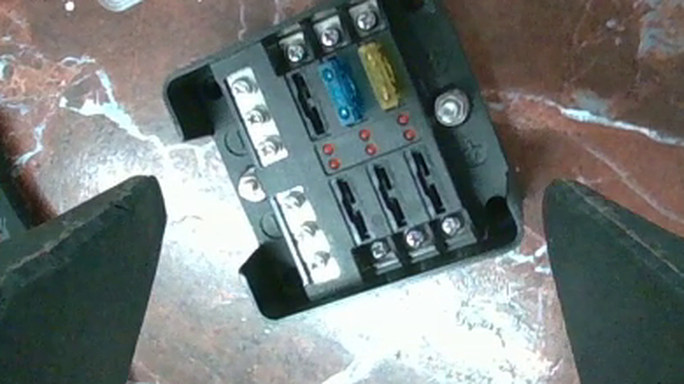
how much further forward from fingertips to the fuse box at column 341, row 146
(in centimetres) 4.3 centimetres.
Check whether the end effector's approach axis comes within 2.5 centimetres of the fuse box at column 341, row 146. No.
